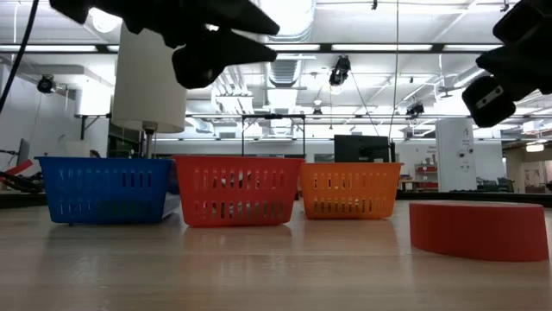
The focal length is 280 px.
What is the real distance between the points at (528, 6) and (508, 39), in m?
0.038
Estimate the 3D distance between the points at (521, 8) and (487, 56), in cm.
10.9
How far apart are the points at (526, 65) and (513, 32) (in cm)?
9.5
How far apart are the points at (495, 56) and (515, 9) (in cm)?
10.7
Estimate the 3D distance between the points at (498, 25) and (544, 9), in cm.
4.5
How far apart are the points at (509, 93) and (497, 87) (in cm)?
4.4
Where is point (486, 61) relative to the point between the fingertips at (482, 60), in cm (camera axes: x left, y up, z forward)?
0.0, -0.2, -0.5
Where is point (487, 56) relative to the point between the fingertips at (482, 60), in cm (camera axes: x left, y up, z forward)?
-0.2, 0.3, -0.4
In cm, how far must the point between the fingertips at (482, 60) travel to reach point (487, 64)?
0.6
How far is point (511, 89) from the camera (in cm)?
30.4
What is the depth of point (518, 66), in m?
0.279
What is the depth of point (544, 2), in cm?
31.1
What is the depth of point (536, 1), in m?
0.315
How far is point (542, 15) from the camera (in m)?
0.312
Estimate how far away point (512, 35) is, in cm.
34.1
